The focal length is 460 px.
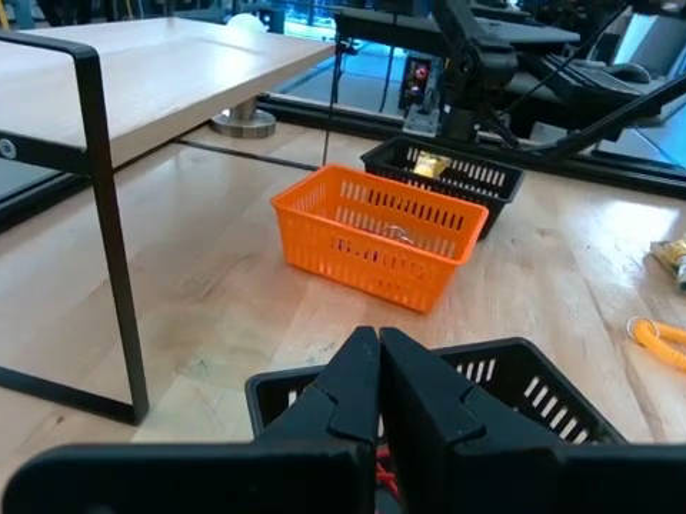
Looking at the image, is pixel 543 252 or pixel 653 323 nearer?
pixel 653 323

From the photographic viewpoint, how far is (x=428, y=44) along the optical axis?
105.9cm

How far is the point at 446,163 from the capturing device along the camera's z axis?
536 mm

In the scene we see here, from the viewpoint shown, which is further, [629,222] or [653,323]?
[629,222]

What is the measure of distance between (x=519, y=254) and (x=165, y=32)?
0.405 meters

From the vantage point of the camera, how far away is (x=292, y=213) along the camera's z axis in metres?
0.357

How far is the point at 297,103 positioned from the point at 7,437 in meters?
0.667

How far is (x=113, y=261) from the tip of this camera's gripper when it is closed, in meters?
0.135

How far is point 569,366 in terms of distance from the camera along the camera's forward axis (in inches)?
13.00

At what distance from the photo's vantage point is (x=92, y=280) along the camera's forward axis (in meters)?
0.343

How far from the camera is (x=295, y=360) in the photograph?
0.985 feet

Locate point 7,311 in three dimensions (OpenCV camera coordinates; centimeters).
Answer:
(-22.6, 3.7, 30.4)

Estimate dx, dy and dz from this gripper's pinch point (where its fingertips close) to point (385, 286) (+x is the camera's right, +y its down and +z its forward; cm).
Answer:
(2.4, 0.2, 24.8)

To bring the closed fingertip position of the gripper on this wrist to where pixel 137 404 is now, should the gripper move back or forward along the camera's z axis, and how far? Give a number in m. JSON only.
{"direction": "forward", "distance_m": 0.129}

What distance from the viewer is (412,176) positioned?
462 millimetres

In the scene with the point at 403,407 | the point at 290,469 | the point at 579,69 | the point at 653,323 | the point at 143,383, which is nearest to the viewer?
the point at 290,469

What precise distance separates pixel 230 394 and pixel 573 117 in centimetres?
85.8

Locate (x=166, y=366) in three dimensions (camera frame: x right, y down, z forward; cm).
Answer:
(-10.9, 6.7, 28.1)

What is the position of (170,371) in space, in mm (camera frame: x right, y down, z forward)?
(-105, 70, 278)

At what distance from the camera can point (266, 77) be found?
33.4 cm

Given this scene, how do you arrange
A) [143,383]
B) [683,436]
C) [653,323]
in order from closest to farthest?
[143,383]
[683,436]
[653,323]

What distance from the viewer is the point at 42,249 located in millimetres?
368

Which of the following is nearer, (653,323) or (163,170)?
(653,323)

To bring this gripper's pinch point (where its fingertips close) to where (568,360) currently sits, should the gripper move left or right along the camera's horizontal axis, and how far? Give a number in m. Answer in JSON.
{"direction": "right", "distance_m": 0.154}

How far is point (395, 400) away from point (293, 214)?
28.0 centimetres

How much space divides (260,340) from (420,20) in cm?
101.9

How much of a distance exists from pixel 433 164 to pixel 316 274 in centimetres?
22.0
